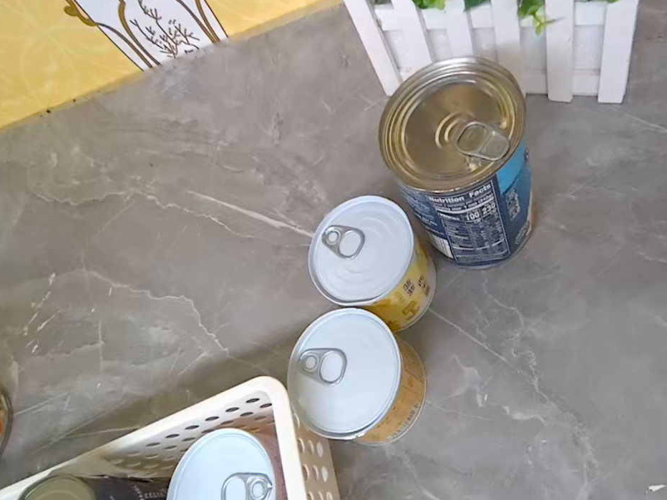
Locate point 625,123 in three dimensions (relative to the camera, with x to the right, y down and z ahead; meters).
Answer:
(0.226, -0.091, 0.352)

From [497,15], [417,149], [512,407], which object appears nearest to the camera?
[417,149]

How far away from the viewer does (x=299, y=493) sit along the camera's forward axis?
258 mm

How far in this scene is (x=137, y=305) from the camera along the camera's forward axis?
0.473 m

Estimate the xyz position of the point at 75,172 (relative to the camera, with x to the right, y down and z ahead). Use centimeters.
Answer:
(-28.5, -7.9, 58.8)

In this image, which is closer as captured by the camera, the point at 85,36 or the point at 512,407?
the point at 512,407

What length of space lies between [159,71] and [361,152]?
30.1 centimetres

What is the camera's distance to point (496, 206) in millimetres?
282

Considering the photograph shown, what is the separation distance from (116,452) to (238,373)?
10.6cm

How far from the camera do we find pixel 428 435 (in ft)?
1.057

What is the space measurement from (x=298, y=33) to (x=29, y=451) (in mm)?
456

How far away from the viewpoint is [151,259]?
1.606 feet

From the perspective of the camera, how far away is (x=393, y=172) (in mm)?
283

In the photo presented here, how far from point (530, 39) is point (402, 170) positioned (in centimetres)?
15.6

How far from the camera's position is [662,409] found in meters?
0.271

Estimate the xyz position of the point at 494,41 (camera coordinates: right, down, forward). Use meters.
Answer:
(0.122, -0.145, 0.357)

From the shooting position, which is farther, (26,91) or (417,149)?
(26,91)

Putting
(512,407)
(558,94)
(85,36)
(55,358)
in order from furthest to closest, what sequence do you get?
(85,36), (55,358), (558,94), (512,407)

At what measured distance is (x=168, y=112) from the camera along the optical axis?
1.864 feet

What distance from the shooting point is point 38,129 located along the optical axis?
649mm

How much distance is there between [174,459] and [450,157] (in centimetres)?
27.7

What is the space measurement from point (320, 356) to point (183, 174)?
0.287 m

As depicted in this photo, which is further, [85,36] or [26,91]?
[26,91]
